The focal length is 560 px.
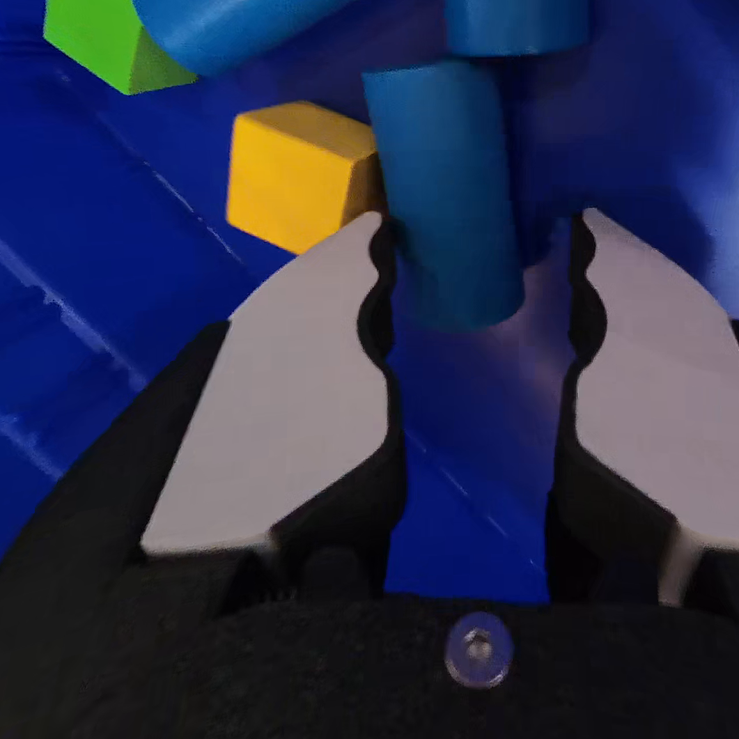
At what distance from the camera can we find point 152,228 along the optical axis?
18.2cm

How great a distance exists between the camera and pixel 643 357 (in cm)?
7.9

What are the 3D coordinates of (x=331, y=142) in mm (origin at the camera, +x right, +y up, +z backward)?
(-8, 54, -128)

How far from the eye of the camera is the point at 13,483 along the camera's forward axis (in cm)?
14.6

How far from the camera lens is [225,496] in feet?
0.245

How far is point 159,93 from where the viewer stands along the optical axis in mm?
170

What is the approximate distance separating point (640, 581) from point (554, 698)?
0.61 inches

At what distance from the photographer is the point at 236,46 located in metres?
0.124

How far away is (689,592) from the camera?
0.212 feet

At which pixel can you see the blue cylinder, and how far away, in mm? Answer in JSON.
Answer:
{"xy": [449, 198], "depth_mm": 117}

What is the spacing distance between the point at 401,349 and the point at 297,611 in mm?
131

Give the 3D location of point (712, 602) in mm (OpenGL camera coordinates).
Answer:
(37, -25, -60)

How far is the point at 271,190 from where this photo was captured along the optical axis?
5.34 inches
